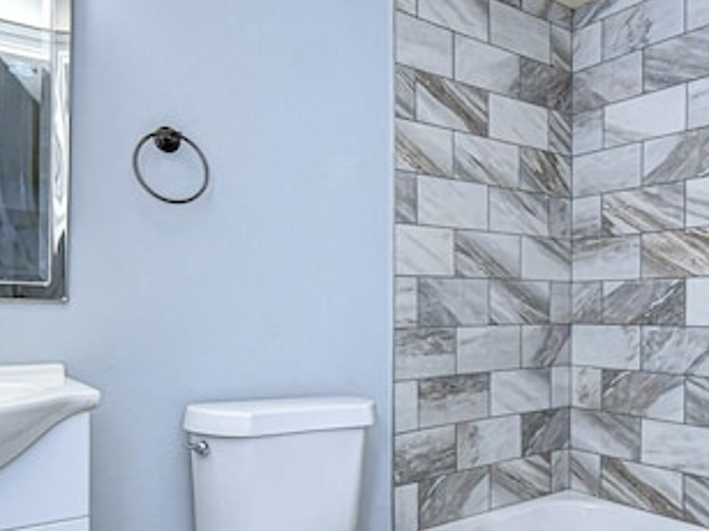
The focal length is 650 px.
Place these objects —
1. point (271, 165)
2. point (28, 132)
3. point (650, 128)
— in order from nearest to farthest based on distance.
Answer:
point (28, 132) → point (271, 165) → point (650, 128)

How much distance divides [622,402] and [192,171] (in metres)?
1.64

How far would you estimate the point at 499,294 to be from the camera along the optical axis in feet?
7.45

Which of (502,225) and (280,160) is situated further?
(502,225)

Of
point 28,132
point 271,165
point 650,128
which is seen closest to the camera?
point 28,132

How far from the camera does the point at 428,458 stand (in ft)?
6.80

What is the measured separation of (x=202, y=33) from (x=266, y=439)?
1.05 meters

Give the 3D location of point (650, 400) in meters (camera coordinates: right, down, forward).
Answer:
(1.03, 0.47, 2.17)

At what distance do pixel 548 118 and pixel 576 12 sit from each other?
0.47 meters

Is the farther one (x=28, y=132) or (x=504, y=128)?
(x=504, y=128)

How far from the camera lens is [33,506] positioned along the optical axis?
1172 mm

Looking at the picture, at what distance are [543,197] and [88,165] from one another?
156cm

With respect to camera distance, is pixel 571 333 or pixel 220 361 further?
pixel 571 333

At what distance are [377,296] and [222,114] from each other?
69cm

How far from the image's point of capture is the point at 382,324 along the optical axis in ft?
6.65

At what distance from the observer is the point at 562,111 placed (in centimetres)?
249

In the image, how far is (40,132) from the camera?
155 cm

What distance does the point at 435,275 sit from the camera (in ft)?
6.96

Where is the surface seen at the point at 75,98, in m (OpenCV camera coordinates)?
(-0.64, -0.39, 1.59)

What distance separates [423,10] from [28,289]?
1.44 metres

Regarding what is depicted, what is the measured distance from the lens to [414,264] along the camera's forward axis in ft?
6.82

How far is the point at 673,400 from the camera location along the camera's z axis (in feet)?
6.88

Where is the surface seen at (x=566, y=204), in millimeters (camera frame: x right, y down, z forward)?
(833, -237, 2487)
